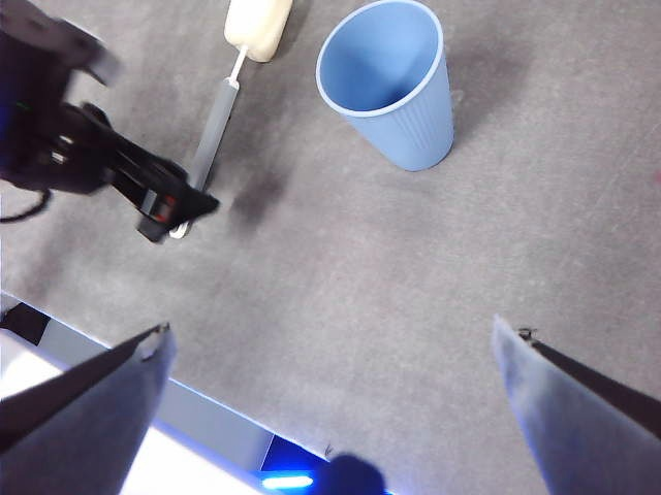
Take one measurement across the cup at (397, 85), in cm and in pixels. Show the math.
Physical span ≈ 7.9 cm
Edge pixels: (322, 97), (448, 78)
Span in pixels = √((448 − 322)² + (97 − 78)²) = 127 px
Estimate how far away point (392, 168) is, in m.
0.387
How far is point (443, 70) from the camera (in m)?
0.285
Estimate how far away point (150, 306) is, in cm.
44.5
